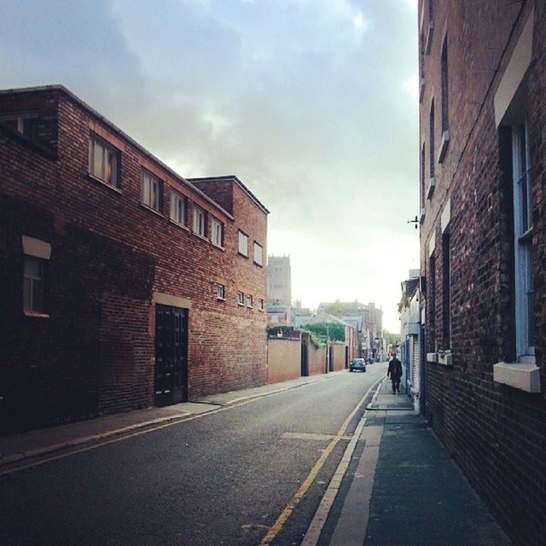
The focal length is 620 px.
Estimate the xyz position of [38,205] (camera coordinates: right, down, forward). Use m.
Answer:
(-4.83, -1.40, 12.73)

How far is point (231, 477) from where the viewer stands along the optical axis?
8.55 metres

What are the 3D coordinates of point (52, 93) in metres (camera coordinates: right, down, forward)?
(-4.90, -3.99, 13.72)

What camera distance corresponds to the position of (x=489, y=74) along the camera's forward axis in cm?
614

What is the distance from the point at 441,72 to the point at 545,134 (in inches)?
307

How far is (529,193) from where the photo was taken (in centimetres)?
527

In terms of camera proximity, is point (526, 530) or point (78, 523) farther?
point (78, 523)

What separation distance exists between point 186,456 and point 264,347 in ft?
73.1

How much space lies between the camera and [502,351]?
562 centimetres

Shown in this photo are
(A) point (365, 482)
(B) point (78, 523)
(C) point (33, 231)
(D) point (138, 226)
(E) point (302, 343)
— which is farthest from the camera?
(E) point (302, 343)

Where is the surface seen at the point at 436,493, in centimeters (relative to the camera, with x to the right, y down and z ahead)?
(190, 256, 718)

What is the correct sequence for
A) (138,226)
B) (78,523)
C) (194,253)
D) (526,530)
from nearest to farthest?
(526,530) < (78,523) < (138,226) < (194,253)

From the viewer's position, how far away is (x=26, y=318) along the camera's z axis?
480 inches

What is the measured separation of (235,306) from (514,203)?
71.8 ft

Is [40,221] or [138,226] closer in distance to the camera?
[40,221]

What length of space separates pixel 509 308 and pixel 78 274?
10854mm

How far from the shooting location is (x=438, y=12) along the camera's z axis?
11.6 metres

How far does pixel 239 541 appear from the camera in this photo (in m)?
5.66

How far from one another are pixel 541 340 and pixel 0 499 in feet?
19.9

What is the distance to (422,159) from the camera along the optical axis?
16.0m

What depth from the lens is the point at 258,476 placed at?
870cm

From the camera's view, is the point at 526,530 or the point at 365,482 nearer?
the point at 526,530

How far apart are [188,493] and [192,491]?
0.35 feet
